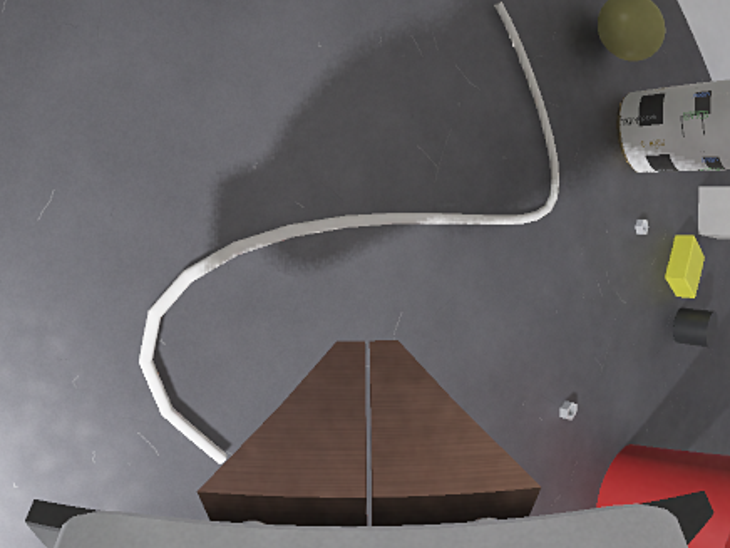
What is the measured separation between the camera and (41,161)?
13.0 cm

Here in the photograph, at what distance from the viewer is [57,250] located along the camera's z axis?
0.443 feet

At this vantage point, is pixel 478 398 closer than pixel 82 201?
No

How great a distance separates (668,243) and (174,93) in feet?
1.154

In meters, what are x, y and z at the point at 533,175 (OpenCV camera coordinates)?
(0.083, -0.048, 0.250)

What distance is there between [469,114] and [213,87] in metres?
0.115

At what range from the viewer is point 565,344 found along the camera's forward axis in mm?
277

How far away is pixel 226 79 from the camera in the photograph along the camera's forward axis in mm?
160

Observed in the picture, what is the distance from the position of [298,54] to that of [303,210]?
0.055 meters

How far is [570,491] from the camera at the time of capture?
0.299m

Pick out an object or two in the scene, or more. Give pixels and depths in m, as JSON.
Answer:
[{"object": "ball", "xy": [632, 27], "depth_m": 0.253}, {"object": "cup", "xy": [687, 475], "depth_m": 0.278}, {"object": "block", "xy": [685, 265], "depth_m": 0.340}, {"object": "nut", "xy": [568, 409], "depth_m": 0.277}, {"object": "cap", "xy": [695, 327], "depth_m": 0.353}, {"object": "can", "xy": [729, 124], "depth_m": 0.234}]

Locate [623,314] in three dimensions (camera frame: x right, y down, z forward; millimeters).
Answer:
(167, 27, 315)

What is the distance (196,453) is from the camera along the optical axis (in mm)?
164

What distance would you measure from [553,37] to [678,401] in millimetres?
322

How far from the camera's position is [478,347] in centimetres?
23.5

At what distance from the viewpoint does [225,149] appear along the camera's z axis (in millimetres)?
162
